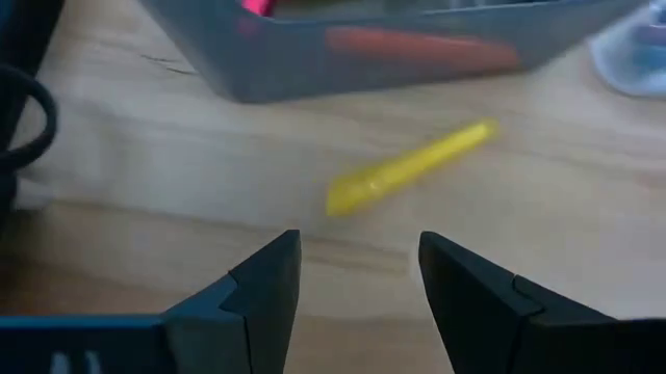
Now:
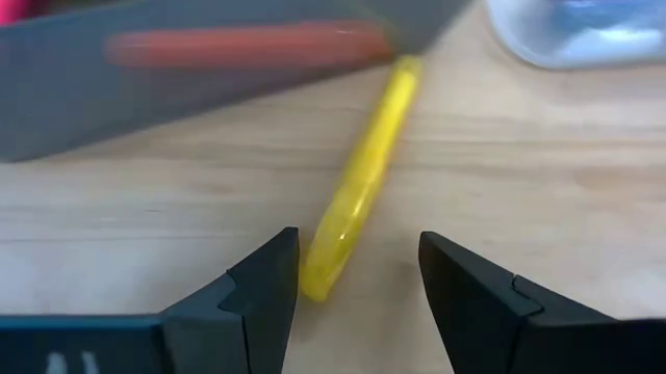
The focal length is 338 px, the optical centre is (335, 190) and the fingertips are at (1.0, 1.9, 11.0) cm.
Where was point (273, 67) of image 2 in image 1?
[435, 65]
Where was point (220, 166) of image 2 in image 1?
[386, 129]
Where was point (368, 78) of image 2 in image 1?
[496, 83]
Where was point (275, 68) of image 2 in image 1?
[436, 66]
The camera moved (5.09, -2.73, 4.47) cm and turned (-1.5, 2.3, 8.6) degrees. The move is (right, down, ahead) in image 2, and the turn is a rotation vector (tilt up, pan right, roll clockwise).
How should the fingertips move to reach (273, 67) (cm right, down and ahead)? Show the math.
Match in image 1: (435, 65)
Lens distortion: small
With the camera's turn undone = (435, 65) rotated by (1.5, -2.3, -8.6) degrees = (401, 44)
Shift in x = 401 - 273 = 128 px
Pixels from centre = 401 - 335 = 66 px
Depth = (focal length * move right - pixels from centre * move ahead) / shift = (338 * 5.09 - 66 * 4.47) / 128 = (1720.42 - 295.02) / 128 = 1425.4 / 128 = 11.1 cm
Right of the camera = (x - centre x) * depth / focal length = (273 - 335) * 11.1 / 338 = -2.0 cm
Down from the camera = (y - centre y) * depth / focal length = (67 - 190) * 11.1 / 338 = -4.0 cm
From the fingertips = (right, down, depth) - fingertips = (-2.0, -4.0, 11.1) - (1.0, 1.9, 11.0) = (-3.0, -5.9, 0.1) cm
If I closed now, would that point be between the fingertips? no
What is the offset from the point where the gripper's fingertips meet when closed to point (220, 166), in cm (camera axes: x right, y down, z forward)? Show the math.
Match in image 1: (386, 129)
Lens distortion: small
With the camera's turn undone = (386, 129) rotated by (1.5, -2.3, -8.6) degrees = (362, 114)
Shift in x = 362 - 220 = 142 px
Pixels from centre = 362 - 335 = 27 px
Depth = (focal length * move right - pixels from centre * move ahead) / shift = (338 * 5.09 - 27 * 4.47) / 142 = (1720.42 - 120.69) / 142 = 1599.73 / 142 = 11.3 cm
Right of the camera = (x - centre x) * depth / focal length = (220 - 335) * 11.3 / 338 = -3.8 cm
Down from the camera = (y - centre y) * depth / focal length = (166 - 190) * 11.3 / 338 = -0.8 cm
From the fingertips = (right, down, depth) - fingertips = (-3.8, -0.8, 11.3) - (1.0, 1.9, 11.0) = (-4.8, -2.7, 0.3) cm
If I closed now, would that point be between the fingertips? no
